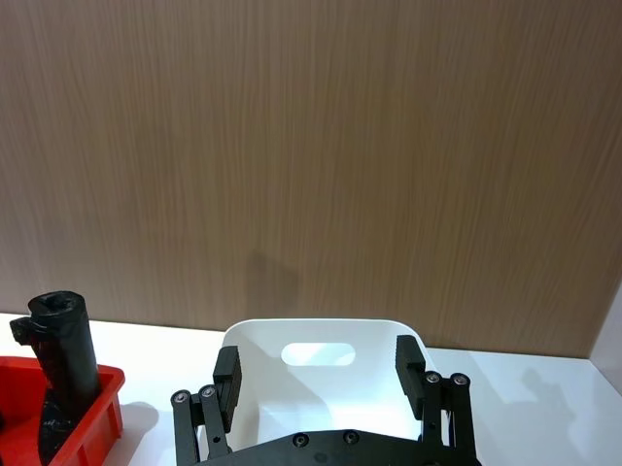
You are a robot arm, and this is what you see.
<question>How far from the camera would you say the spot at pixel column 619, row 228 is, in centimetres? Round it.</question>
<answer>About 46 centimetres from the camera.</answer>
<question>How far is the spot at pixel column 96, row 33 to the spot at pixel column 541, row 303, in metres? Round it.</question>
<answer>Roughly 0.63 metres in a straight line.</answer>
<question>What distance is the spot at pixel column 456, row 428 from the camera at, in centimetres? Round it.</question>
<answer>The depth is 12 centimetres.</answer>
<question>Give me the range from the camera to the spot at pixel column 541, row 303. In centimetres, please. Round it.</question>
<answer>About 51 centimetres.</answer>
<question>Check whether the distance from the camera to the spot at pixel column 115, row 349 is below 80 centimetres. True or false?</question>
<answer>True.</answer>
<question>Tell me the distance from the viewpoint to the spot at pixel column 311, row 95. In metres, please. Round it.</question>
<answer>The spot at pixel column 311, row 95 sits about 0.43 metres away.</answer>
